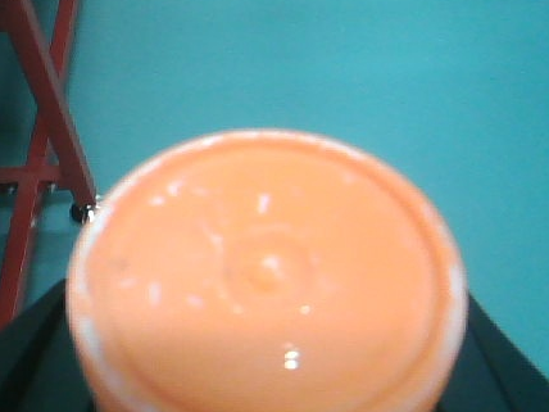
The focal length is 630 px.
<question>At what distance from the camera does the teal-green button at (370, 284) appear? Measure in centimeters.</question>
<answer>There isn't a teal-green button in this view.</answer>
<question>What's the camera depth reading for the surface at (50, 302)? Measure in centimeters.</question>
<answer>Depth: 11.2 centimetres.</answer>
